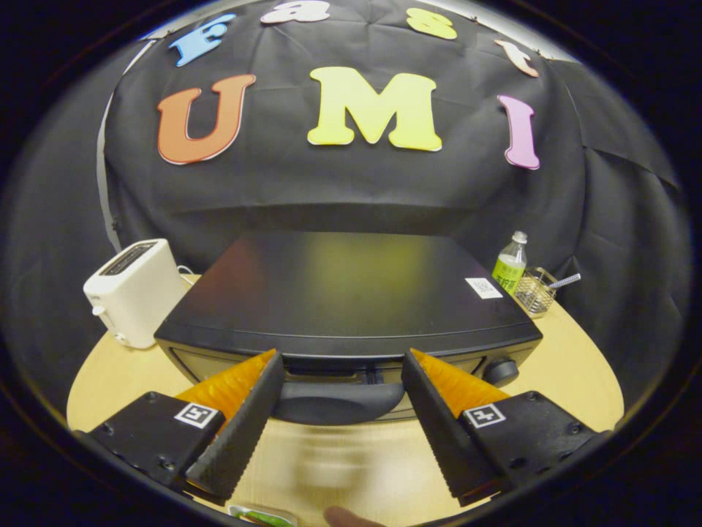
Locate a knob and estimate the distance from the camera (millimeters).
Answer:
(499,371), 143 millimeters

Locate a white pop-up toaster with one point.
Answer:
(137, 291)

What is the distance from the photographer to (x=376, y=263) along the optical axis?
0.235 metres

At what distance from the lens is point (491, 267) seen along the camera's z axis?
68.4 cm

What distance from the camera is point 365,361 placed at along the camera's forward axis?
0.130 meters

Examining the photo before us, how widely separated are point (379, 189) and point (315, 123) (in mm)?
256

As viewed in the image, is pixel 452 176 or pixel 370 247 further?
pixel 452 176

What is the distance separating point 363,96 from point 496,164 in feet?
1.424

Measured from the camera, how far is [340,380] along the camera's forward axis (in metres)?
0.138

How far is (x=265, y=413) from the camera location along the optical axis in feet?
0.291

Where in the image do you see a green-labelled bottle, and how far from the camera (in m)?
[511, 264], 0.361 m

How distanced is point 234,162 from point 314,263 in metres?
0.455

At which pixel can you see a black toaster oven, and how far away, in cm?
[346,292], 18.9 cm

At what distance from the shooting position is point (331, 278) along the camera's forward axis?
0.677 ft

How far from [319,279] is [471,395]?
15.8 centimetres

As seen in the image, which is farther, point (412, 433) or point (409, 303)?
point (412, 433)

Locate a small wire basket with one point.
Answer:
(535, 291)

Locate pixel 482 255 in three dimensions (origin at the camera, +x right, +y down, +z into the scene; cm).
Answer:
(41.7, -2.9, 66.1)

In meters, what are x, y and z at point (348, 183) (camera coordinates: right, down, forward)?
(-0.005, -0.222, 0.539)

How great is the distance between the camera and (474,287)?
200 millimetres

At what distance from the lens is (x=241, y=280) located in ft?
0.643

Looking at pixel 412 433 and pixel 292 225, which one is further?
pixel 292 225

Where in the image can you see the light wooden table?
(573, 373)
